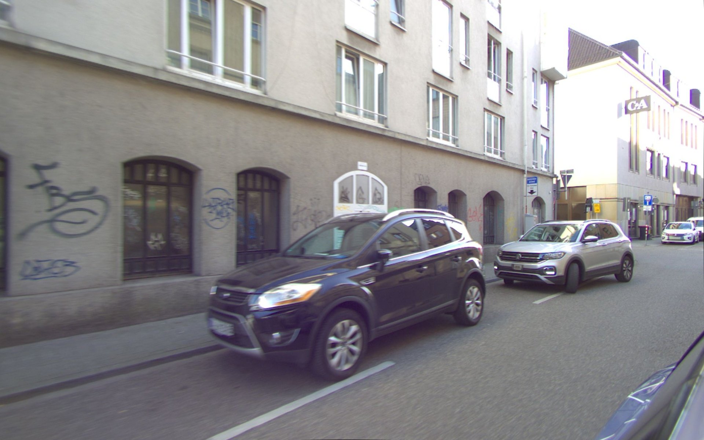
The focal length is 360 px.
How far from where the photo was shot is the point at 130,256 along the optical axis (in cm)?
601

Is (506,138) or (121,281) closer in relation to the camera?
(121,281)

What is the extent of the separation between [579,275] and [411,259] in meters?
5.35

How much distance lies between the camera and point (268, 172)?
278 inches

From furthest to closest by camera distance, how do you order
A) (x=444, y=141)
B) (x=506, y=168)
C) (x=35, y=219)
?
1. (x=506, y=168)
2. (x=444, y=141)
3. (x=35, y=219)

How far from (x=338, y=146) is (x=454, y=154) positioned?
479cm

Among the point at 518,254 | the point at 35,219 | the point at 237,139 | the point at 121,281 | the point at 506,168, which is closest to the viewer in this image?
the point at 35,219

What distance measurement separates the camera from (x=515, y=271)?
843 cm

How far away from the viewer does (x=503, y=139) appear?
13660mm

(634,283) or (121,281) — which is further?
(634,283)

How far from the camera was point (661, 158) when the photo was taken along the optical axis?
100ft

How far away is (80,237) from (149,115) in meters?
1.87

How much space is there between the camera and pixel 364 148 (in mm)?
8396

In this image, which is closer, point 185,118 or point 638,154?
point 185,118

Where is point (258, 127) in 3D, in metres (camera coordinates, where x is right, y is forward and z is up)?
(-1.60, 6.55, 1.53)

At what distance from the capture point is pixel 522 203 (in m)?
14.6

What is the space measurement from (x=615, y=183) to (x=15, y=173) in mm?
30589

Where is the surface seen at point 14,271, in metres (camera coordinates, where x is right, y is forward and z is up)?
(-3.94, 4.31, -0.63)

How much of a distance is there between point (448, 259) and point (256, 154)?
3.74 metres

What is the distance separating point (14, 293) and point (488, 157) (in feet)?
40.1

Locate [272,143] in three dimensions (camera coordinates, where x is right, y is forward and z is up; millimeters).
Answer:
(-1374, 6744, 1285)

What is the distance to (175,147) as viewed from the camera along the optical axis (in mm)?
5566

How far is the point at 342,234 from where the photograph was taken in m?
4.54
